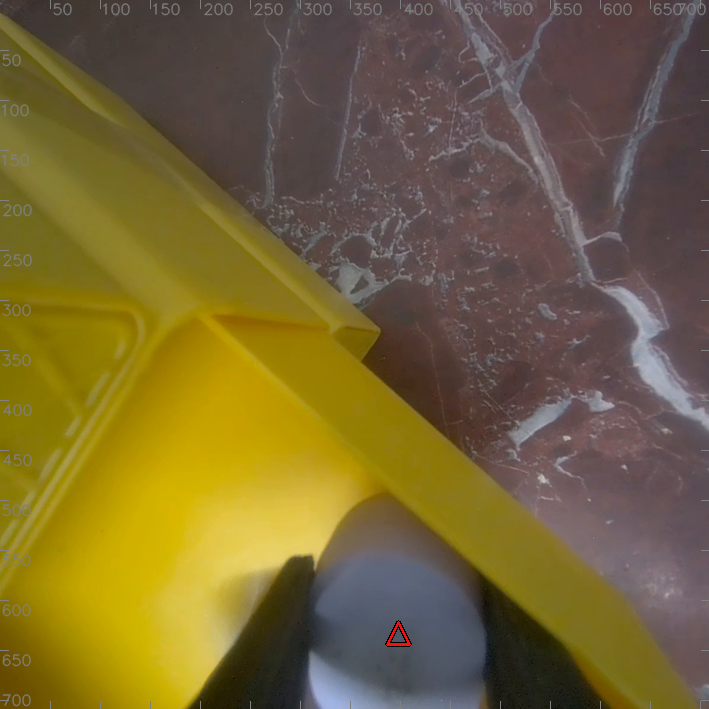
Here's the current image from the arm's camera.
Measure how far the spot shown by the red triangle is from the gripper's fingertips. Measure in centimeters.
1.9 centimeters.
